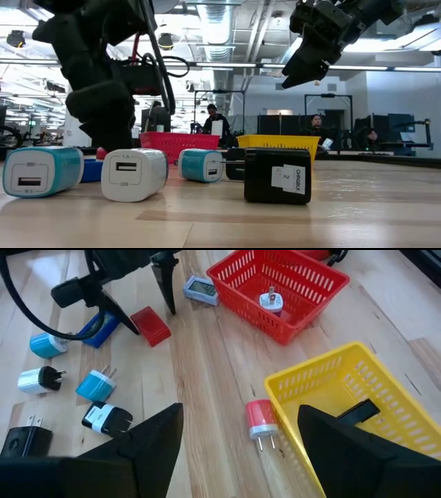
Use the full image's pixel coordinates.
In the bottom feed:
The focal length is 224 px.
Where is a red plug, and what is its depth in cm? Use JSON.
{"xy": [260, 419], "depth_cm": 23.1}
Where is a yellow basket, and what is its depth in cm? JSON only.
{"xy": [344, 397], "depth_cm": 26.1}
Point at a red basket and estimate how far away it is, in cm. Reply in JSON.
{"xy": [279, 286], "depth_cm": 35.9}
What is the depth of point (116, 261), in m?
0.246
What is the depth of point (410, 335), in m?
0.295
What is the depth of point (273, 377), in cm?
21.9
